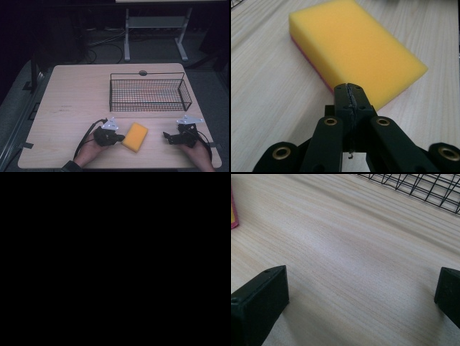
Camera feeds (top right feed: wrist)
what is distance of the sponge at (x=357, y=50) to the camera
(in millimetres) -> 139 mm
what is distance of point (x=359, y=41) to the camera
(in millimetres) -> 144 mm
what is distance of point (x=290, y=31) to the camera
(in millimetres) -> 153 mm
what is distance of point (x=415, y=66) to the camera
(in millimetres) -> 146 mm
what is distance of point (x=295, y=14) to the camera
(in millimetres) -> 141 mm
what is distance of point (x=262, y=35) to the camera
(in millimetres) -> 152 mm
